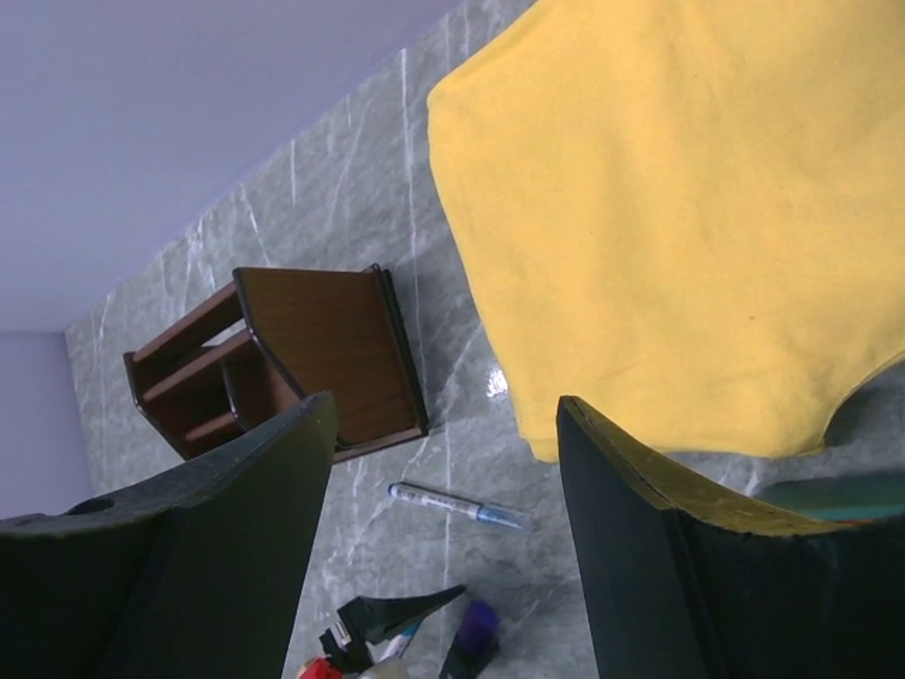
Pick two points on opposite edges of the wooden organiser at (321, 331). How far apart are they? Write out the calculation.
True span: about 24.1 cm
Edges: (126, 366), (412, 362)
Apparent span = sqrt((412 - 126)^2 + (366 - 362)^2) = 286 px
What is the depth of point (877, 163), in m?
0.251
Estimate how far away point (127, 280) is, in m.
0.749
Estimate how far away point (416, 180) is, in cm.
44.5
